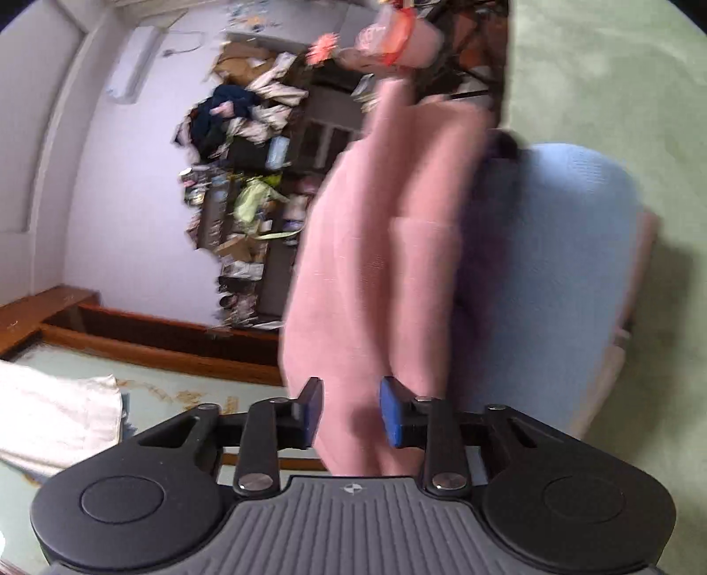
[request] Say the depth of the point at (501, 304).
(A) 0.04 m
(B) 0.17 m
(C) 0.08 m
[reply] B
[request] depth from camera for the point at (147, 312)
(A) 5.54 m
(B) 2.36 m
(C) 3.62 m
(D) 8.49 m
[reply] B
[request] Work out how far the point at (132, 321) is from the camera's viewpoint.
(A) 0.92 m
(B) 1.90 m
[reply] B
[request] 0.2 m — is the point at (538, 265) closer than that to the camera?
(A) Yes
(B) No
[reply] A
